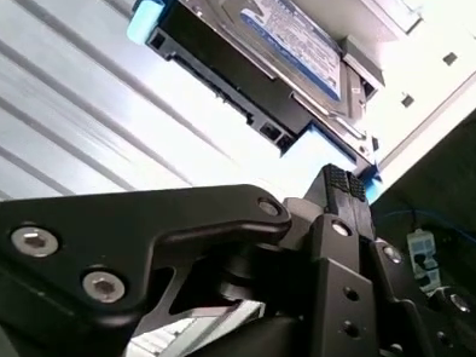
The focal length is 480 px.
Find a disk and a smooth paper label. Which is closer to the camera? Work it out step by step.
Disk: at (254, 32), depth ≈ 20.1 cm
Smooth paper label: at (295, 44), depth ≈ 23.3 cm
Comparison: 20.1 < 23.3
Answer: disk
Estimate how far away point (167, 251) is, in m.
0.090
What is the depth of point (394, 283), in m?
0.114
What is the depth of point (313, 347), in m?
0.077
